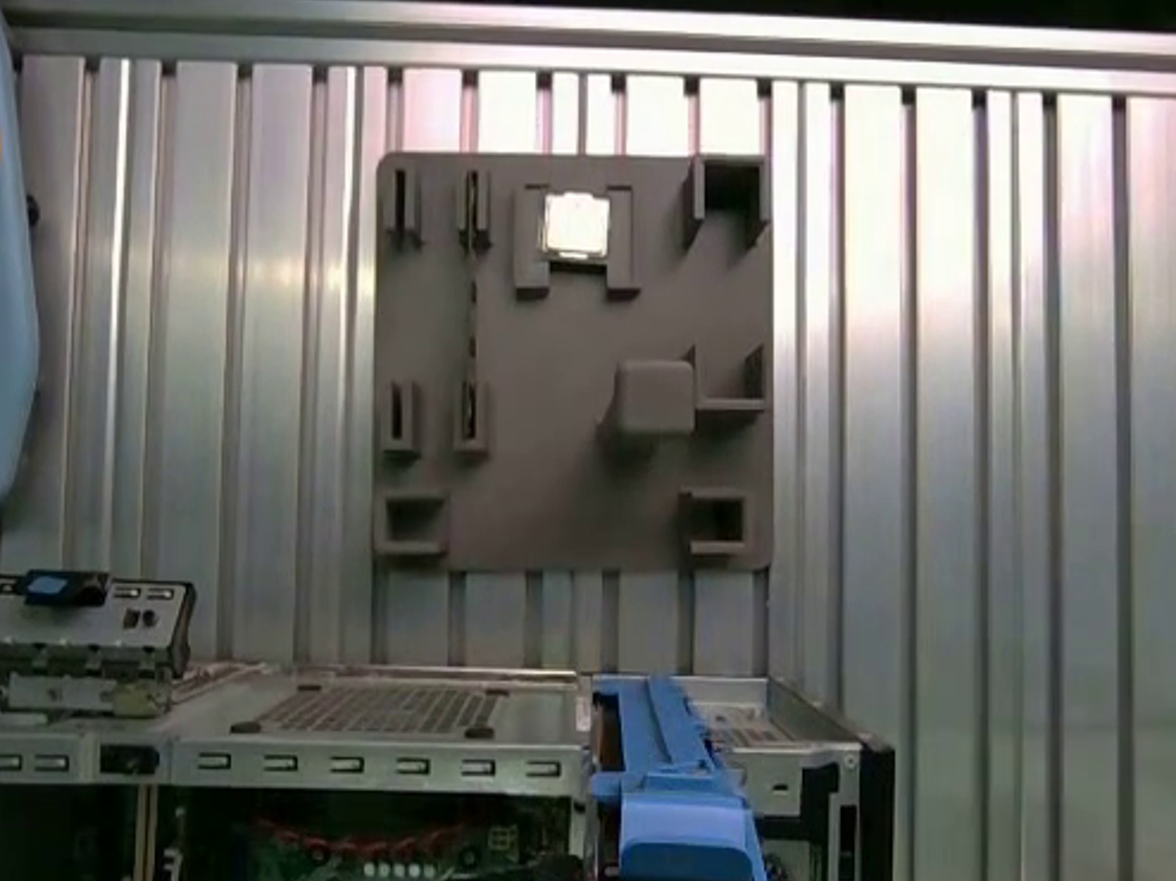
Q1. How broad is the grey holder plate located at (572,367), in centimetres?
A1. The grey holder plate located at (572,367): about 20.0 centimetres.

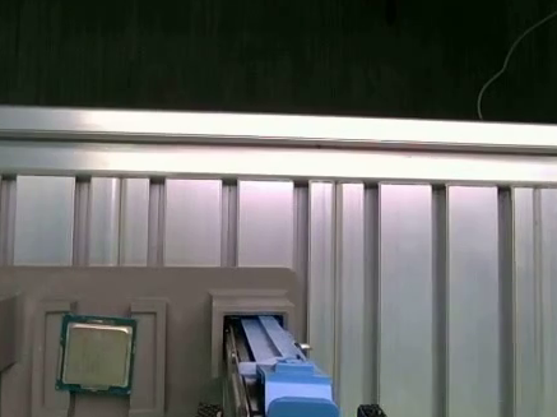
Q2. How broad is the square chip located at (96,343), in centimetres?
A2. The square chip located at (96,343): about 3.5 centimetres.

